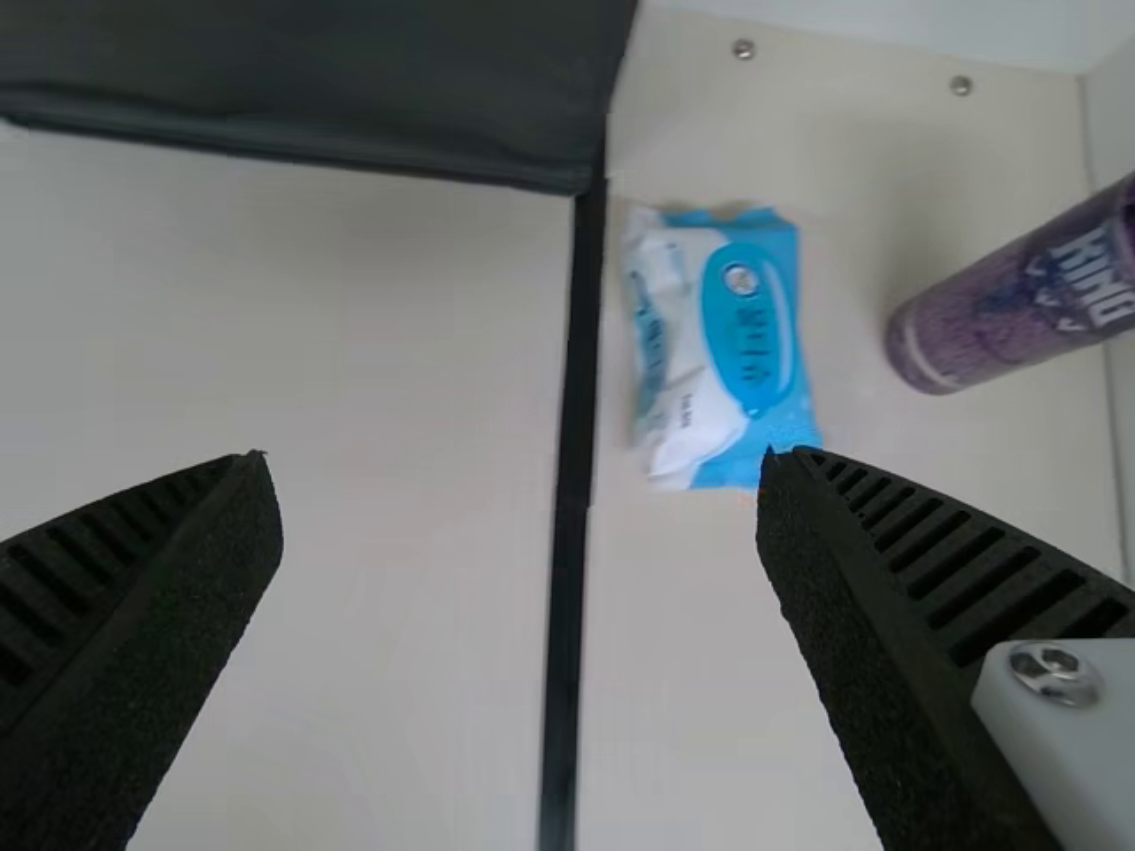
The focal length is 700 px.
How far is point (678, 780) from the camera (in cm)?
32.6
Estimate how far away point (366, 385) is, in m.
0.34
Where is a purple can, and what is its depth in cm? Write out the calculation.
Pixel: (1011, 295)
Endpoints: (1001, 248), (1062, 354)
Span in pixels = sqrt((1062 - 1001)**2 + (354 - 248)**2) = 122 px
Actual span ~ 5.2 cm
Distance from the camera = focal length * actual span / span in pixels = 700 * 5.2 / 122 = 29.8 cm
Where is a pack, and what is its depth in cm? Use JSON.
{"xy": [717, 346], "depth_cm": 31.0}
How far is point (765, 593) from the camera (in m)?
0.35
